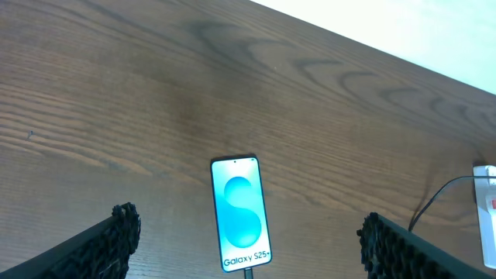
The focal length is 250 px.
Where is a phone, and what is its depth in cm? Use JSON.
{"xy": [245, 249], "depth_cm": 35.8}
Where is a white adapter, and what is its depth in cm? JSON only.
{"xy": [484, 170], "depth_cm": 53.5}
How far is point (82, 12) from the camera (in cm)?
37.4
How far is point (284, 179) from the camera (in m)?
0.411
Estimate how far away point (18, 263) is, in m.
0.289
